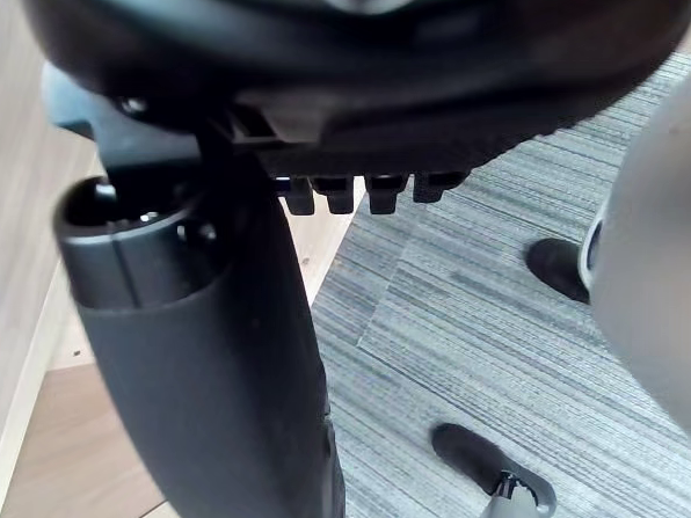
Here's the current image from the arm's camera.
- What's the depth of the surface at (487, 418) in this frame?
A: 55.5 centimetres
B: 198.4 centimetres
C: 84.9 centimetres
D: 129.8 centimetres
- A
- Is it the case that the surface at (573, 437) lies farther from the camera than the surface at (346, 124)?
A: No
B: Yes
- B
- Need the closer of the surface at (324, 496) and the surface at (409, 304) to the camera.
A: the surface at (324, 496)
B: the surface at (409, 304)
- A
- What is the depth value of the surface at (35, 363)?
A: 18.0 centimetres
B: 25.3 centimetres
- B
- In this image, is the surface at (190, 301) over 2.2 centimetres away from the camera?
A: No
B: Yes
- B
- Say how far the surface at (190, 301) is from the surface at (35, 363).
A: 50.7 centimetres
B: 30.1 centimetres
- B
